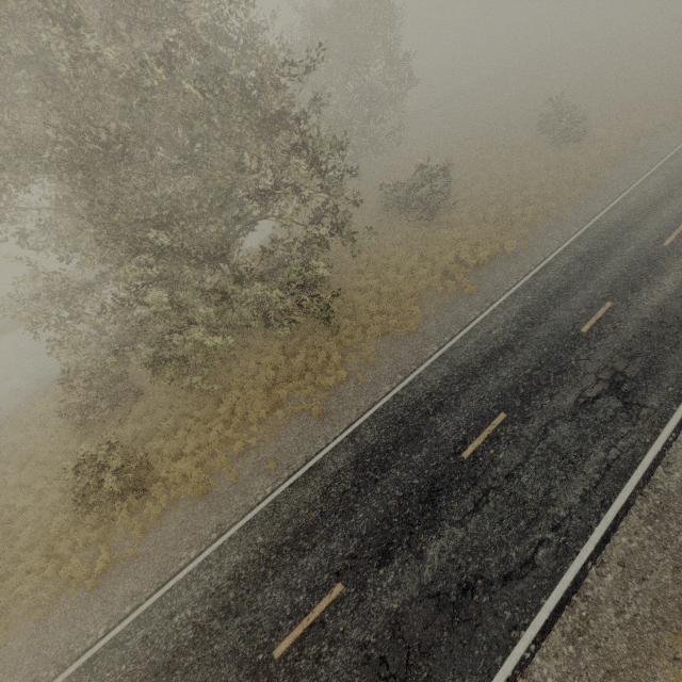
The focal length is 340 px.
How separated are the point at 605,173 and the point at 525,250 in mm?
10292

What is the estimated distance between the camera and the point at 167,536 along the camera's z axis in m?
11.7

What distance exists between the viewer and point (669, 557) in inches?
328

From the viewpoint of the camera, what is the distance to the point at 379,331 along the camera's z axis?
1666 cm

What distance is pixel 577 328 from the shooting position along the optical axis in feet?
44.9

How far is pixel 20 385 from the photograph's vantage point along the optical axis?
70.4ft

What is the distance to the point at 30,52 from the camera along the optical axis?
26.9 ft

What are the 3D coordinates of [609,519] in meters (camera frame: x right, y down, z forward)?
(7.10, 4.73, 9.04)

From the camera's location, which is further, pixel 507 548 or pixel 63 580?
pixel 63 580

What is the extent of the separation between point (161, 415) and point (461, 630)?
45.9 feet

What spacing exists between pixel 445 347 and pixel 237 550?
35.4ft

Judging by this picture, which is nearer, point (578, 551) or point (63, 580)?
point (578, 551)

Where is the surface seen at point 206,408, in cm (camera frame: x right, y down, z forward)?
(-601, 302, 1520)

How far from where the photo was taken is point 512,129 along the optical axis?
32.5 m

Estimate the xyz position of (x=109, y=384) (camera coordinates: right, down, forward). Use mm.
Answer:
(-10758, 2003, 15828)

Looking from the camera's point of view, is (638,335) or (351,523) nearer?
(351,523)

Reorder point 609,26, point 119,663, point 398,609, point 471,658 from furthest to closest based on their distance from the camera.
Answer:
1. point 609,26
2. point 119,663
3. point 398,609
4. point 471,658

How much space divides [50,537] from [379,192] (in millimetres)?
29352

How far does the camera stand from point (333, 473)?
11.7 m

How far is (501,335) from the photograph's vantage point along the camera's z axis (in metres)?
14.4

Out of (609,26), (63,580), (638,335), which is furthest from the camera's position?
(609,26)
